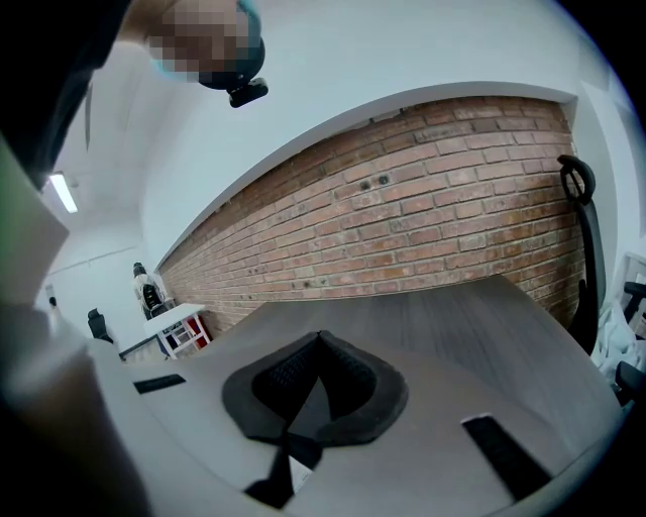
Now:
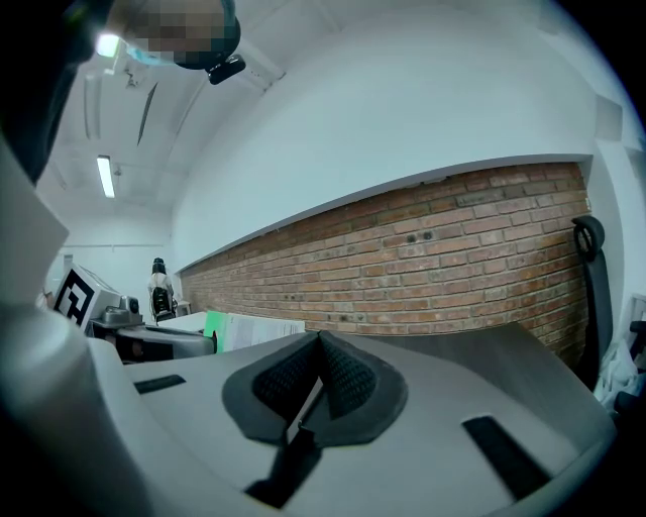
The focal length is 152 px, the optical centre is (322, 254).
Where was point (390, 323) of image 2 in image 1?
[354, 283]
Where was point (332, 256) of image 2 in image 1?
[285, 219]
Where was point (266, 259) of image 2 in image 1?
[226, 235]
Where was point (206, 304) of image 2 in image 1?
[186, 295]
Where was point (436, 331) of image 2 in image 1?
[406, 288]
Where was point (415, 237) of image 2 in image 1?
[369, 183]
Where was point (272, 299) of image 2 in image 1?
[238, 276]
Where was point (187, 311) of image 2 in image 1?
[173, 305]
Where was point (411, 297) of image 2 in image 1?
[372, 252]
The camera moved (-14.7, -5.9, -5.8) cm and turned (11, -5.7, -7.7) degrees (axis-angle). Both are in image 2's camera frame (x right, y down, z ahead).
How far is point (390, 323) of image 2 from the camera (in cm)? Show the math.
Match in image 1: (354, 283)
Lens distortion: too large to triangulate
Estimated depth: about 65.1 cm
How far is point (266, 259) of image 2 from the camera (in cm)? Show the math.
Match in image 1: (226, 235)
Lens distortion: too large to triangulate
Estimated depth: about 106.9 cm
